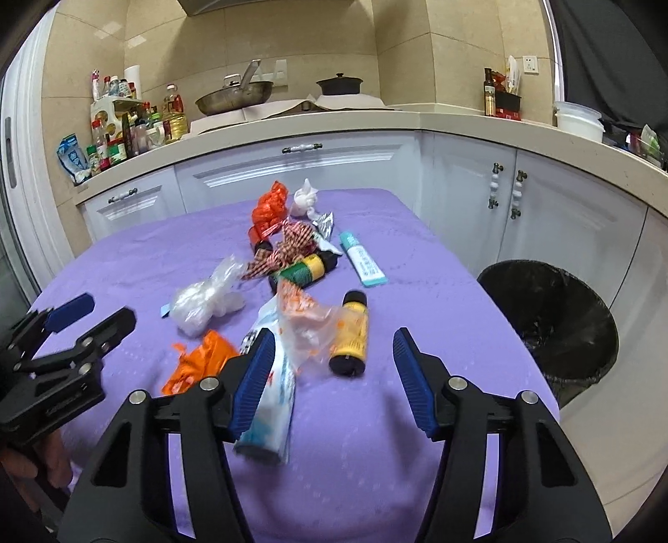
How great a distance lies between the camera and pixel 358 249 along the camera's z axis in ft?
0.89

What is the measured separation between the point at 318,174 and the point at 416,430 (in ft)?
2.48

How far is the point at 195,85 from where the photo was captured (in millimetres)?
879

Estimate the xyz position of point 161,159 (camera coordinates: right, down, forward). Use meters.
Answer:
(-0.510, -0.324, 0.582)

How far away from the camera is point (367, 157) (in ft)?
2.54

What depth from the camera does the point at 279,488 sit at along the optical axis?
0.320 feet

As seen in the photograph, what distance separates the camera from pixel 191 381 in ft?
0.42

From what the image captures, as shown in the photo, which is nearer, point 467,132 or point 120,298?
point 120,298

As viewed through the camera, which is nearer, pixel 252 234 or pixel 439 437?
pixel 439 437

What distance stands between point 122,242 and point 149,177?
29.6 centimetres

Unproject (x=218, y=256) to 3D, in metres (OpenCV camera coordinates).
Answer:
(-0.154, -0.018, 0.319)

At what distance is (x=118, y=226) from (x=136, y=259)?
1.623 ft

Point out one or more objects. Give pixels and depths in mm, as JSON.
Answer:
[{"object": "orange wrapper", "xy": [201, 359], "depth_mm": 144}, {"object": "black-lined bin", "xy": [551, 326], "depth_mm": 361}, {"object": "checked ribbon", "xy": [288, 247], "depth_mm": 274}, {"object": "long white sachet", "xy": [272, 401], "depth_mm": 128}, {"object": "yellow-labelled bottle", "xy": [351, 334], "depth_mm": 166}, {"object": "thin printed bag", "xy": [309, 322], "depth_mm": 160}]

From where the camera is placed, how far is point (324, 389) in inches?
6.09

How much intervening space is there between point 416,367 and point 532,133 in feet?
1.82

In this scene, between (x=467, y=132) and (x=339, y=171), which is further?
(x=339, y=171)

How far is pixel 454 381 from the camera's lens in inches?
2.92

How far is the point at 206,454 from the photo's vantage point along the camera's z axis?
0.150 ft
